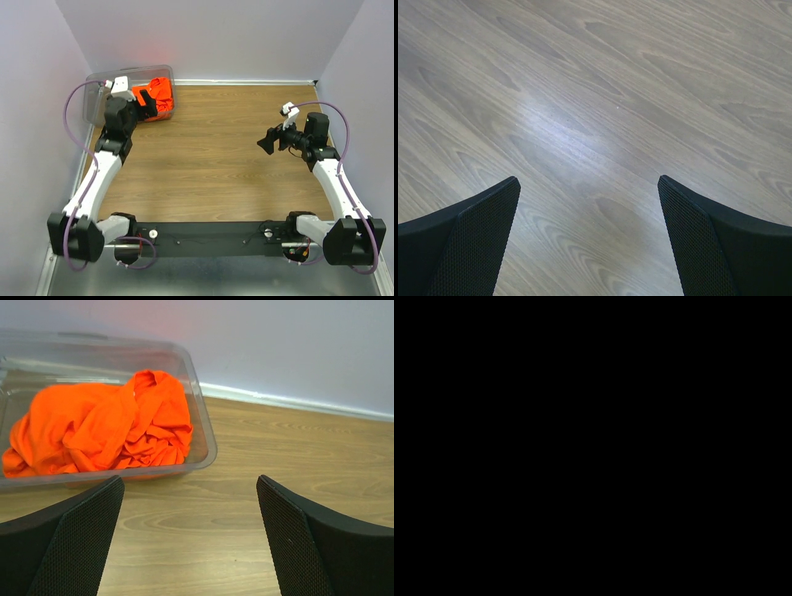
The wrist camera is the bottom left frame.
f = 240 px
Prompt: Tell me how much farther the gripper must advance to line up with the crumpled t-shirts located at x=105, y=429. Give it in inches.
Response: Roughly 7.6 inches ahead of the tips.

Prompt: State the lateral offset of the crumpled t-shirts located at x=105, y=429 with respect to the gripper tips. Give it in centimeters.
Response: Probably 14.5 centimeters left.

